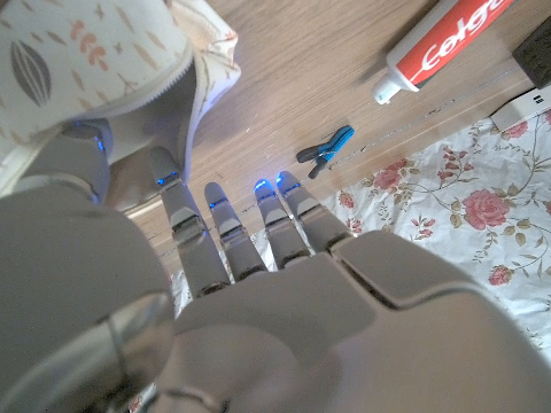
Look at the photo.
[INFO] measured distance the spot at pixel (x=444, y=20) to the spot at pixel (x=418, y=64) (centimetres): 2.6
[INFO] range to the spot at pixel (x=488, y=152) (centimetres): 65.6
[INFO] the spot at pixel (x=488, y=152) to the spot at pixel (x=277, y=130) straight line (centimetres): 63.2
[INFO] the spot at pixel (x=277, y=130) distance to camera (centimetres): 25.4
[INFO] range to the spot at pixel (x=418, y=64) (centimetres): 20.1
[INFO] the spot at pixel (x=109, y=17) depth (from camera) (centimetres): 8.7
